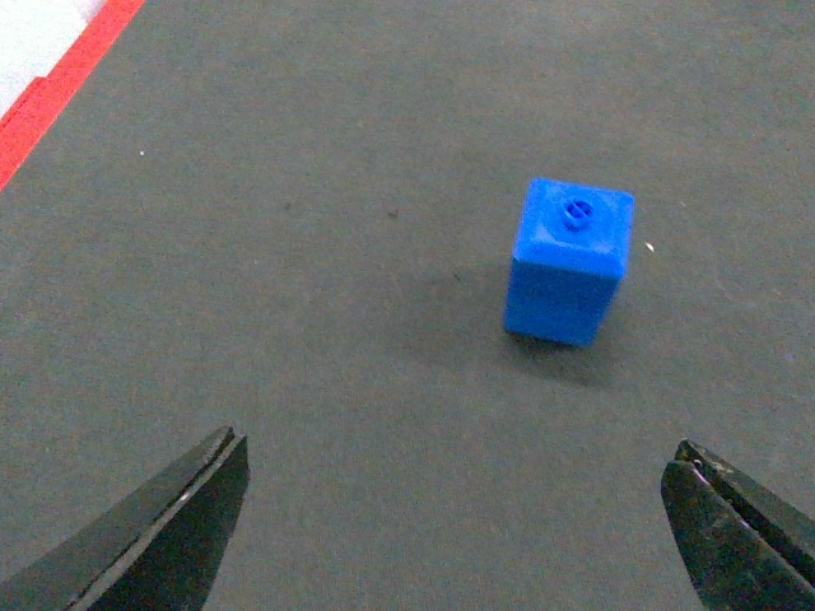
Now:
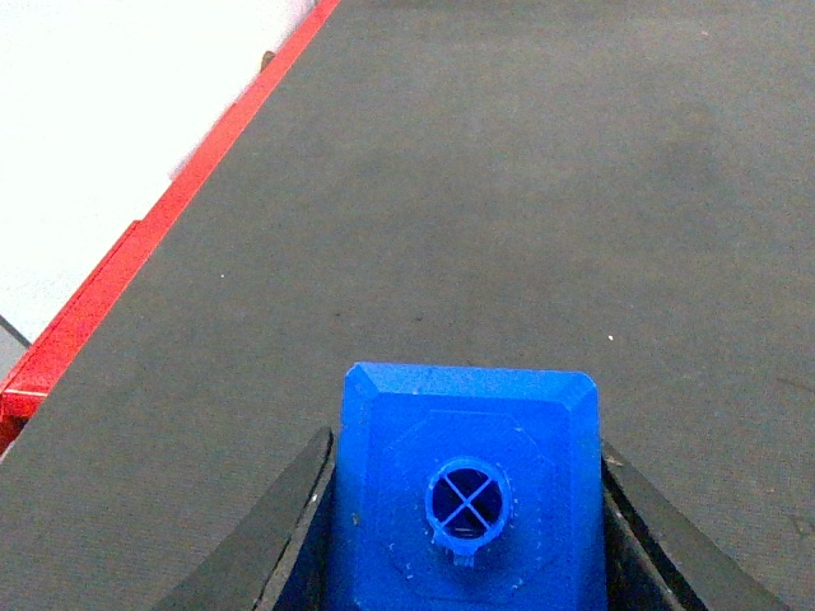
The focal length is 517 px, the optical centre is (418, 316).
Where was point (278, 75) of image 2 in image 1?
out of view
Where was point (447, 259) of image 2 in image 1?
[436, 132]
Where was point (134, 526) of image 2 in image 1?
[12, 485]
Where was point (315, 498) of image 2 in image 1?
on the gripper
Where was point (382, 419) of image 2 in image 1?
moved
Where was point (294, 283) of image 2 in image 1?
[234, 163]
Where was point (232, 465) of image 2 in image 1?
[140, 407]
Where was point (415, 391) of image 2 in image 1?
moved
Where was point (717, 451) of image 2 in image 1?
[786, 411]
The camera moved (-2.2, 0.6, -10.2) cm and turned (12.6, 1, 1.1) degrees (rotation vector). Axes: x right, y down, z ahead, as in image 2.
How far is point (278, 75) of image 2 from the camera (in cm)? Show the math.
Same point in image 1: out of view, so can't triangulate
Depth ≈ 79.7 cm
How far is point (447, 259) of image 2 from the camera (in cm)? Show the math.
Same point in image 1: (436, 132)
Lens distortion: small
With the camera's turn undone = (436, 132) rotated by (-12.6, -1, -1.1) degrees = (424, 252)
Shift in x = 424 - 447 = -23 px
Pixels from centre = 424 - 418 = 6 px
Depth = (focal length · move right - pixels from centre · move ahead) / shift = (517 · (-2.2) - 6 · (-10.2)) / (-23) = (-1137.4 - (-61.2)) / (-23) = -1076.2 / (-23) = 46.8 cm
